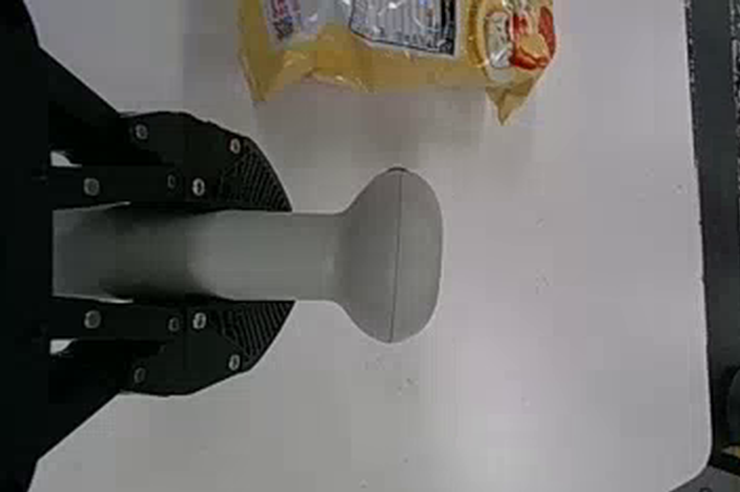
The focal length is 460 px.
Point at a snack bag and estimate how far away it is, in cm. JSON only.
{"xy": [362, 45], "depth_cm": 24.8}
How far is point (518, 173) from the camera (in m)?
0.384
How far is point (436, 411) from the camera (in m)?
0.337
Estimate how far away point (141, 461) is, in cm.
24.3
